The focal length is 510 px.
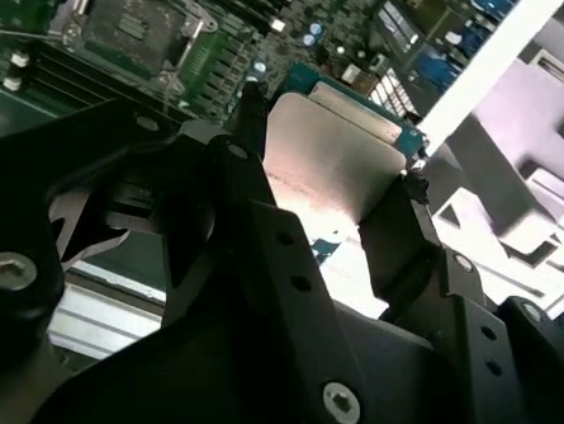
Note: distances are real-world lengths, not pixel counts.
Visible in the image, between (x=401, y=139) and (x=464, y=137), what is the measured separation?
29.2cm

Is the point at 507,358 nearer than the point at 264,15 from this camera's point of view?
Yes

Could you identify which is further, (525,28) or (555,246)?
(555,246)

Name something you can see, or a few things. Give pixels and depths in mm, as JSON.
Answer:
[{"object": "cpu", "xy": [327, 161], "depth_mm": 146}]

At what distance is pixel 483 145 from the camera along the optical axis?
38.0 centimetres

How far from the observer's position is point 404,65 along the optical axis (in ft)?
0.883

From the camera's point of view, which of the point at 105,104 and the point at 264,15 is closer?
the point at 105,104

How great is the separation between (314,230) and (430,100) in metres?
0.141

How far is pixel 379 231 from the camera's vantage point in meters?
0.147

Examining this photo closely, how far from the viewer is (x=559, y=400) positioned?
0.306 feet

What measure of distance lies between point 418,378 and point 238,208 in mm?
41

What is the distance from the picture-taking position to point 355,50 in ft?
1.198

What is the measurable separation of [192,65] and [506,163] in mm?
239

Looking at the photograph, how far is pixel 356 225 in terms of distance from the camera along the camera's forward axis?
15.6 centimetres

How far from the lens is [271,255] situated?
80 mm

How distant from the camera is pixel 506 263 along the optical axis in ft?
1.715

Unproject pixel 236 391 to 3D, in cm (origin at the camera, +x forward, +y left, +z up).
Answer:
(6.8, 0.6, -2.4)

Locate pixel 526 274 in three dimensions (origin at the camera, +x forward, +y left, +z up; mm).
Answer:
(533, -260, -67)
